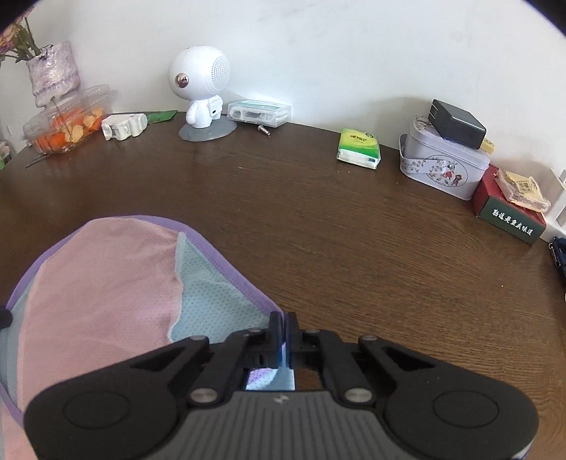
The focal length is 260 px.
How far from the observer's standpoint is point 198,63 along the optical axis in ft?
0.814

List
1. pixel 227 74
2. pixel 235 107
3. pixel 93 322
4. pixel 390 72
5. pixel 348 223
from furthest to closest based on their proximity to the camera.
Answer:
pixel 235 107 > pixel 227 74 > pixel 390 72 > pixel 348 223 > pixel 93 322

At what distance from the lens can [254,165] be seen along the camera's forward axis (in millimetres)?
290

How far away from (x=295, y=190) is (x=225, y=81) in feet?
0.645

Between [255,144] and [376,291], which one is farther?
[255,144]

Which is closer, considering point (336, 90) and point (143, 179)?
point (143, 179)

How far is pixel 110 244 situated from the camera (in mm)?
211

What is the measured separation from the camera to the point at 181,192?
10.26 inches

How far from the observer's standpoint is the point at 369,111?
31.6 cm

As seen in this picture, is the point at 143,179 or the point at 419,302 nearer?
the point at 419,302

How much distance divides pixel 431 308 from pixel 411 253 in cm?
5.5

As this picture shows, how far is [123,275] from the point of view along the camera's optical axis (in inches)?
7.57

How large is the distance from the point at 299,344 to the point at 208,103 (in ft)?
1.113

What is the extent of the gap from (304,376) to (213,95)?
342 millimetres

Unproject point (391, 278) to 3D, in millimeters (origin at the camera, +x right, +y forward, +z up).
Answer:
(87, 199, -19)

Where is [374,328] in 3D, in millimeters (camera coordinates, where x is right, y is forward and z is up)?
(64, 173, -52)

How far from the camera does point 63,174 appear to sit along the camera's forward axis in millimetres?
303

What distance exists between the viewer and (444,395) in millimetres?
49

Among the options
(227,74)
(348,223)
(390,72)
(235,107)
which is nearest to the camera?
(348,223)

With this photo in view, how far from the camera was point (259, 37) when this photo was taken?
0.282 meters

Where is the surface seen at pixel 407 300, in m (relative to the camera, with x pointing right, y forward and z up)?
(0.097, 0.187, -0.036)

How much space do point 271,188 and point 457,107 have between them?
0.860 ft

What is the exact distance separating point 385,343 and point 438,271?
158 millimetres
